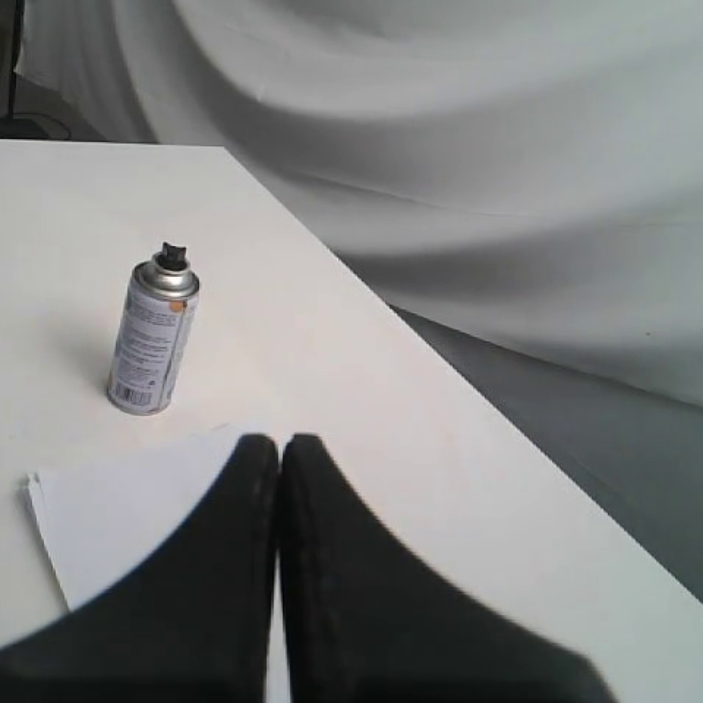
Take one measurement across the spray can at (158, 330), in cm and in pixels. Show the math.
Real size ≈ 5.4 cm
Edges: (122, 321), (186, 337)
Size in pixels = √((186 − 122)² + (337 − 321)²) = 66 px
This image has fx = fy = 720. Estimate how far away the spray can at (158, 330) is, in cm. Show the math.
Distance = focal length × real size ÷ size in pixels = 720 × 5.4 ÷ 66 = 58.9 cm
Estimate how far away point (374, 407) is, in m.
0.74
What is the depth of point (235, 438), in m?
0.65
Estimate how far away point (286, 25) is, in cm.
136.4
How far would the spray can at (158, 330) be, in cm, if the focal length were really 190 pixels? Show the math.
Distance = focal length × real size ÷ size in pixels = 190 × 5.4 ÷ 66 = 15.5 cm
